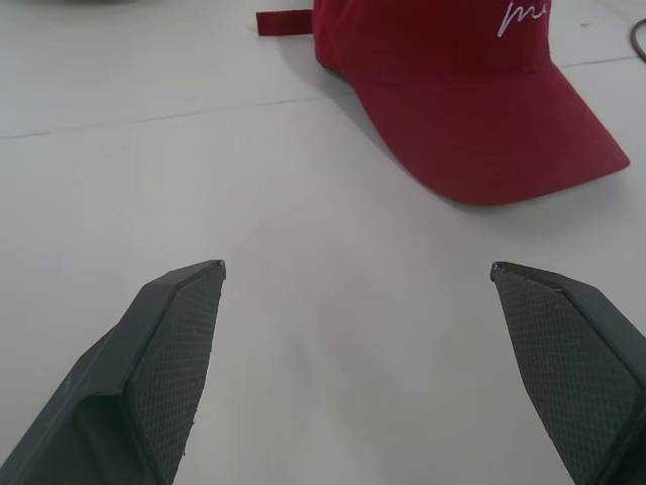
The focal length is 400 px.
I'd like the distance from the camera to the spot at pixel (187, 311). Reply in plain English.
Approximately 76 millimetres.
Please report the distance between the lens and the spot at pixel (144, 361). Reply in plain English.
About 61 millimetres.
Tell me: the spot at pixel (173, 303) or the spot at pixel (398, 95), which is nearer the camera? Reply in plain English.
The spot at pixel (173, 303), it seems.
How far does the spot at pixel (599, 467) lie from the point of view of this shot? Reply in plain English.
About 63 millimetres from the camera.
Depth reading at the spot at pixel (188, 313)? Reply in plain English.
Its depth is about 77 millimetres.
